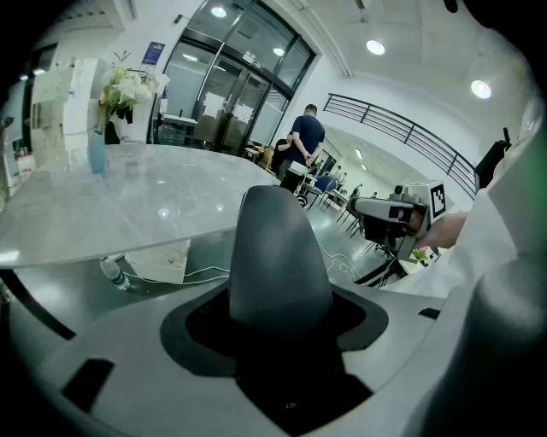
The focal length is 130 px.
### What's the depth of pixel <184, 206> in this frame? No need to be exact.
0.25 m

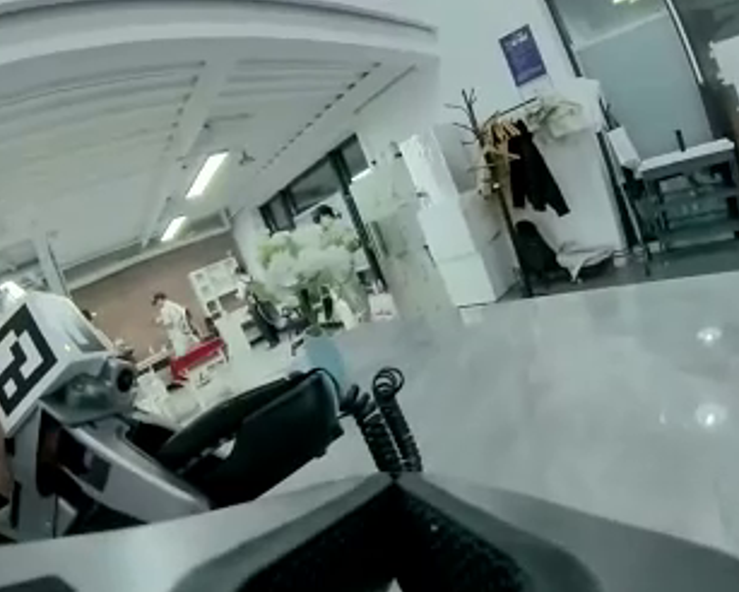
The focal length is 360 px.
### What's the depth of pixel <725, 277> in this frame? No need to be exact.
0.37 m

